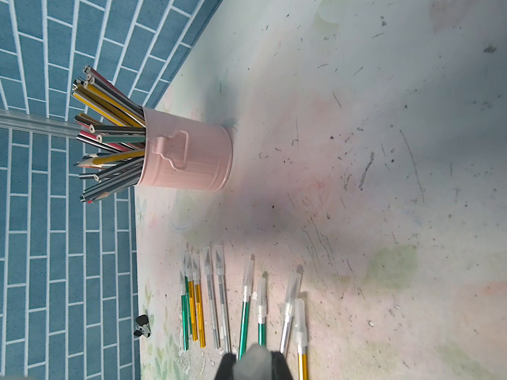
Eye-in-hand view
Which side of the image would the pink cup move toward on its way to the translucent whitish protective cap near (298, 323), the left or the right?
right
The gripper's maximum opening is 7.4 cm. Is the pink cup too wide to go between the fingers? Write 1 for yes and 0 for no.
1
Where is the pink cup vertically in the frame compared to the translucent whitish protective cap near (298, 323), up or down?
up
